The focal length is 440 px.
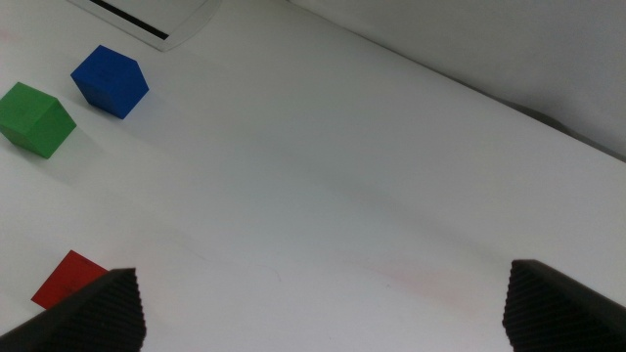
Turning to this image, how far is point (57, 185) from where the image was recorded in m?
0.473

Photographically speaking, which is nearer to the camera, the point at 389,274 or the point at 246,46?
the point at 389,274

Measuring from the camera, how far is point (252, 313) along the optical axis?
42.3 centimetres

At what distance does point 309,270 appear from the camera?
445mm

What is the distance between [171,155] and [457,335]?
0.351 m

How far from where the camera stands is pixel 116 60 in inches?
19.05

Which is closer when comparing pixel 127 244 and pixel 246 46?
pixel 127 244

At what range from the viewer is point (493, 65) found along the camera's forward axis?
1.760ft

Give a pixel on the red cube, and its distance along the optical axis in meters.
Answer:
(68, 279), 0.383 meters

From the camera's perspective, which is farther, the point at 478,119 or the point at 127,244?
the point at 478,119

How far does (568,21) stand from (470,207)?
8.41 inches

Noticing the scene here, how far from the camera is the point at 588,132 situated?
0.548m

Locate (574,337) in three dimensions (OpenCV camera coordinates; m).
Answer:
(0.055, 0.033, 0.091)

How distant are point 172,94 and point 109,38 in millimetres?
124

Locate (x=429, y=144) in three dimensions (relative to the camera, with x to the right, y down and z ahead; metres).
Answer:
(0.146, -0.040, 0.522)

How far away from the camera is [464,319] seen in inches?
16.97

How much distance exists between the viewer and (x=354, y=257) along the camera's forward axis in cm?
45.4

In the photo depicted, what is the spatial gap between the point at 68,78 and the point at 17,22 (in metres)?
0.125
